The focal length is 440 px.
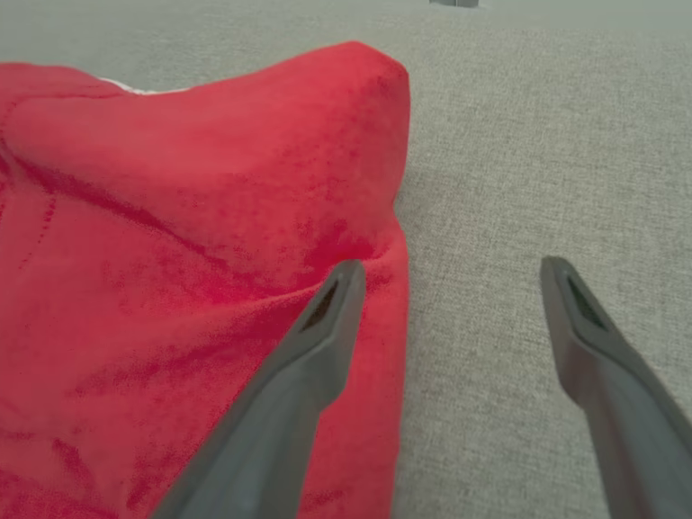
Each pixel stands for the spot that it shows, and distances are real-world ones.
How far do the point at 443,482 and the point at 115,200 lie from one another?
0.116 metres

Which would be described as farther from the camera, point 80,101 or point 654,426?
point 80,101

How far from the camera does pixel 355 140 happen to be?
0.437ft

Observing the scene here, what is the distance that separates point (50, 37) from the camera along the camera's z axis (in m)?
0.347

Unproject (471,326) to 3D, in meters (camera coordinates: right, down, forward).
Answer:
(0.042, 0.022, 0.144)

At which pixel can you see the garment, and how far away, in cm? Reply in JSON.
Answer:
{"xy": [128, 274], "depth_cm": 13.2}

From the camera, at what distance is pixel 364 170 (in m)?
0.136

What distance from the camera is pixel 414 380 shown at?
0.456 feet

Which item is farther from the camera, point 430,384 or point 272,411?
point 430,384

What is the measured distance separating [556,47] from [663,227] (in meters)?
0.152

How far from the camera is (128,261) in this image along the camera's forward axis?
13.2 centimetres

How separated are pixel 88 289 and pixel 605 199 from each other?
17.6 cm

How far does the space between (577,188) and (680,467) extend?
13.7 cm

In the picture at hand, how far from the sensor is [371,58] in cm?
13.7

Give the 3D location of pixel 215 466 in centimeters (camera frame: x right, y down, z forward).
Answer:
(-1.7, 2.8, 6.6)

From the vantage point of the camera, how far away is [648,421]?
6.1 centimetres

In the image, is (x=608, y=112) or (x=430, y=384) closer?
(x=430, y=384)

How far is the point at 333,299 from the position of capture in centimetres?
9.6
